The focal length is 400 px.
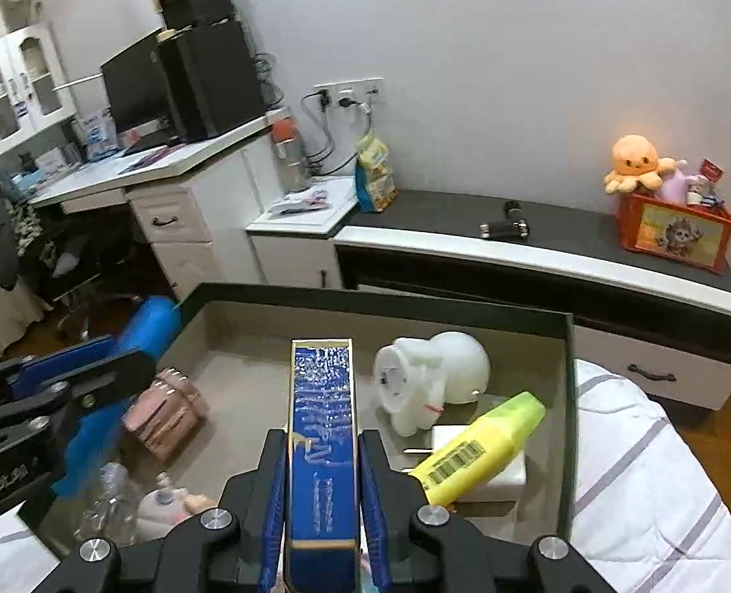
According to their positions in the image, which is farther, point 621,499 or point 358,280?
point 358,280

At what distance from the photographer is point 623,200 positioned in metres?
0.906

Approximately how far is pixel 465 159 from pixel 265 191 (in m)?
0.646

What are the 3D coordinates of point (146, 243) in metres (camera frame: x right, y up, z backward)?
(-1.224, 0.329, -2.022)

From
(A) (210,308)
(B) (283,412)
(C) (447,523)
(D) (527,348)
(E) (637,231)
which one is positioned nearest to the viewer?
(C) (447,523)

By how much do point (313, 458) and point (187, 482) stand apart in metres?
0.169

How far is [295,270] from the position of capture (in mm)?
1228

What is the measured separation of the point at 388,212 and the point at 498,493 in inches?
42.13

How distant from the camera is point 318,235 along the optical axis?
3.600 ft

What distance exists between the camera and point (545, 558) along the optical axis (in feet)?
0.199

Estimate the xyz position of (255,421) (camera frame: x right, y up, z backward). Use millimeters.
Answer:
(-73, -83, -254)

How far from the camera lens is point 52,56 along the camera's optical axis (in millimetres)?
1446

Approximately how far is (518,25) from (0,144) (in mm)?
2333

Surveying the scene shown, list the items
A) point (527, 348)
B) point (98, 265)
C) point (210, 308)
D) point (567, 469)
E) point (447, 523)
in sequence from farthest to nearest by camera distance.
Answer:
point (98, 265), point (210, 308), point (527, 348), point (567, 469), point (447, 523)

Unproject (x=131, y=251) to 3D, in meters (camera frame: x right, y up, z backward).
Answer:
(-1.099, 0.240, -1.678)

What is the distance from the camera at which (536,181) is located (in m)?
1.112

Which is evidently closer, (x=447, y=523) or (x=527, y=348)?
(x=447, y=523)

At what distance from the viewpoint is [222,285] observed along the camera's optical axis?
299 mm

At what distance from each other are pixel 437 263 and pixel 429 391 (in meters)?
0.828

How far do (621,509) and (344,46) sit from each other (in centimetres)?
130.4

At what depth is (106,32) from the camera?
1313 millimetres

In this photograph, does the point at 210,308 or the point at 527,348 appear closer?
the point at 527,348

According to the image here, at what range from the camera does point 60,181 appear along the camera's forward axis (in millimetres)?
1580
